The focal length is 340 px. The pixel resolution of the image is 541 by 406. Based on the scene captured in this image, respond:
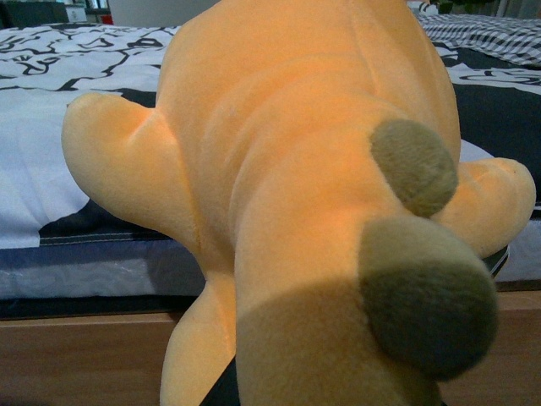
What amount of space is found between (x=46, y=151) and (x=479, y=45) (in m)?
0.70

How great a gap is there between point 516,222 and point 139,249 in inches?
8.10

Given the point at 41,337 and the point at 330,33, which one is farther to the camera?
the point at 41,337

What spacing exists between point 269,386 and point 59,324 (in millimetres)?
245

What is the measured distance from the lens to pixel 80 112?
115mm

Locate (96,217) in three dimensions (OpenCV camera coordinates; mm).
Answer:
(-106, 7, 204)

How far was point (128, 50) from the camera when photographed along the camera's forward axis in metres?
0.65

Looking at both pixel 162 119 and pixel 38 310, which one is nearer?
pixel 162 119

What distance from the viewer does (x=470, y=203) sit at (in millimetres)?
130

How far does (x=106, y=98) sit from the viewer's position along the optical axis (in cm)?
11.9

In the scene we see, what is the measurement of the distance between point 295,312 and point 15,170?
8.91 inches

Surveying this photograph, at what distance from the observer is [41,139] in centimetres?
22.8

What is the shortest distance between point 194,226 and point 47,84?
1.387ft

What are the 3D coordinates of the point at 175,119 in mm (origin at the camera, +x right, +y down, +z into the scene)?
(-32, -29, 113)

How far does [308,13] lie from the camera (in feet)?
0.33

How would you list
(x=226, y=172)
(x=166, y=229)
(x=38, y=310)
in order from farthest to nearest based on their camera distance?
(x=38, y=310)
(x=166, y=229)
(x=226, y=172)

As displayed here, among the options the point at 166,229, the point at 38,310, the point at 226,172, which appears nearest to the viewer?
the point at 226,172

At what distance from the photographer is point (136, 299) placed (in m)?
0.25

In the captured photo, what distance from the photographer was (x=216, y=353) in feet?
0.36

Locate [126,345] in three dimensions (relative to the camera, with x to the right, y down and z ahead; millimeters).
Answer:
(-110, 106, 255)

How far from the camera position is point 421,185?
2.51 inches

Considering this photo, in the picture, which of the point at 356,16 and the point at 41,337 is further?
the point at 41,337

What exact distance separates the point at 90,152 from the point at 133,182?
1.8 centimetres
